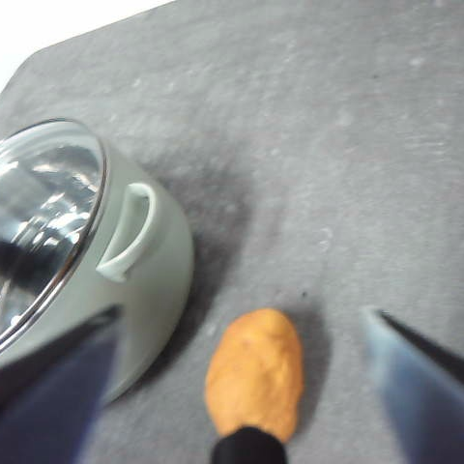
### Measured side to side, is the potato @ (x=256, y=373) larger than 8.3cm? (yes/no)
no

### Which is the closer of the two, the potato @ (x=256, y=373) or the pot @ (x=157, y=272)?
The potato is the nearer one.

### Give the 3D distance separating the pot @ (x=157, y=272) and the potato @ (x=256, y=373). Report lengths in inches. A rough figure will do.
5in

